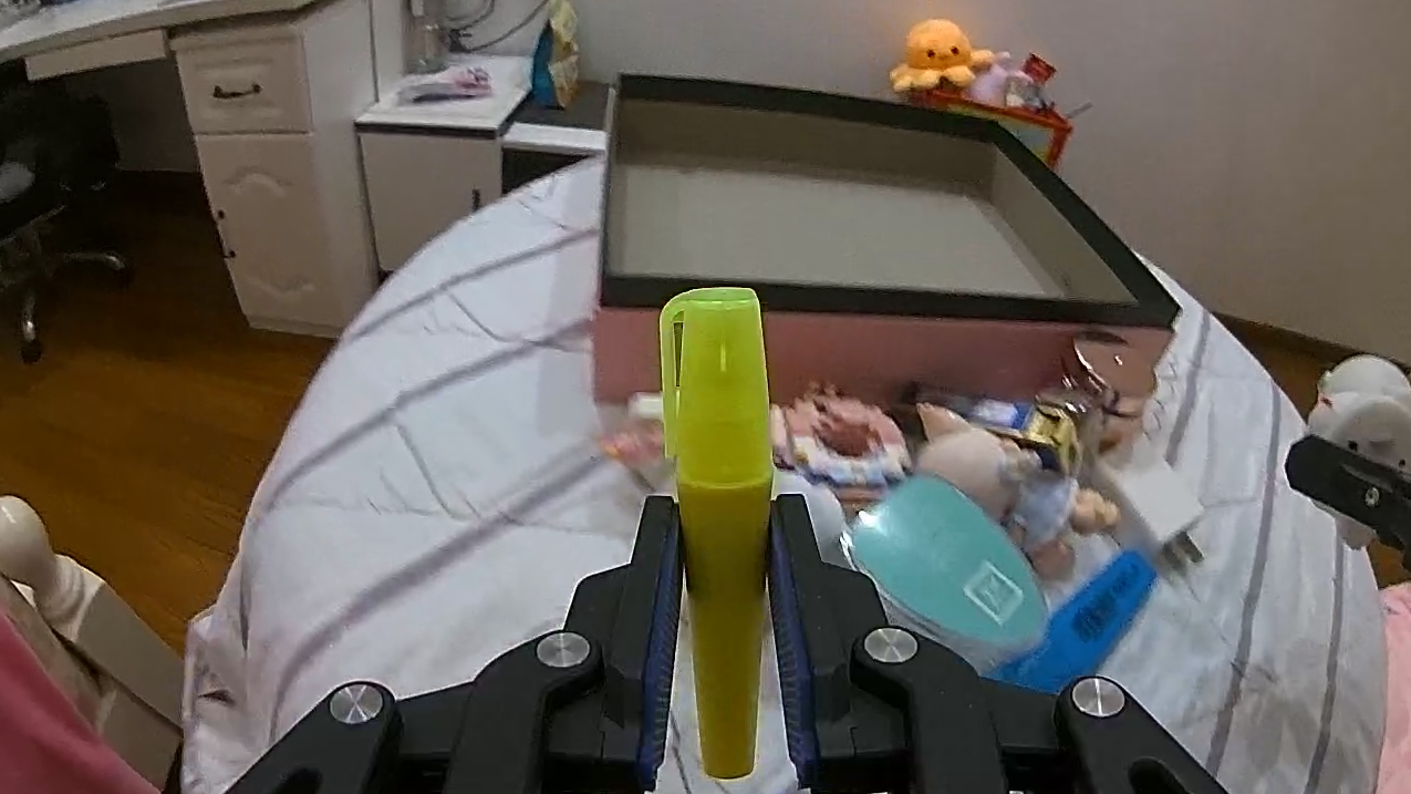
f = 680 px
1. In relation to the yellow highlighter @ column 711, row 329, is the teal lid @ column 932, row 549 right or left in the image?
right
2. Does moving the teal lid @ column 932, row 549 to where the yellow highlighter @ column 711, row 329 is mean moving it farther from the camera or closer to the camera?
closer
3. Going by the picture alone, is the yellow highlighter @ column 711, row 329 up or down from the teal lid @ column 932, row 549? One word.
up
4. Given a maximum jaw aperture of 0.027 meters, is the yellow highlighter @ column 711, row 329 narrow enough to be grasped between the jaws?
yes
